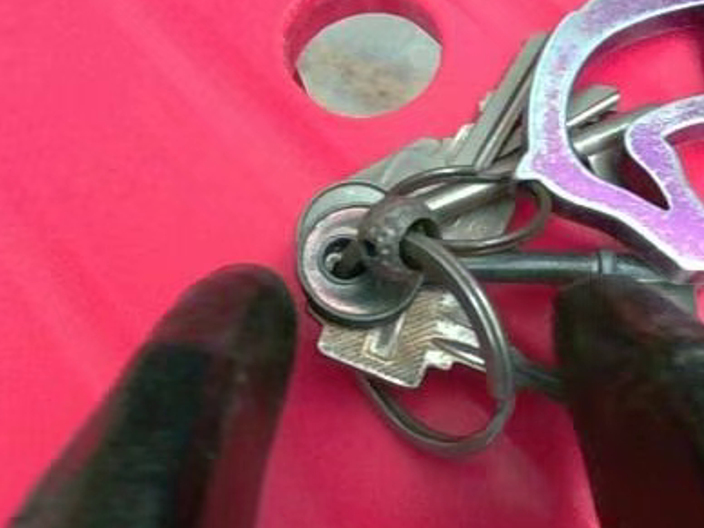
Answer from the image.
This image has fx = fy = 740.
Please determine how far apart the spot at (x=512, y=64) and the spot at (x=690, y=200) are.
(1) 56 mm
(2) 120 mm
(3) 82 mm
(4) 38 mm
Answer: 4
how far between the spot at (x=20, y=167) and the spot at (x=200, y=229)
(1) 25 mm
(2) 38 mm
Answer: 2
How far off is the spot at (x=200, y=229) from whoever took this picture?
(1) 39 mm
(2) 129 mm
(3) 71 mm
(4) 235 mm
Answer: 2
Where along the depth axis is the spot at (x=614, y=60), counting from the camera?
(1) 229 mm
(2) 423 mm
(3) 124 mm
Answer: 3
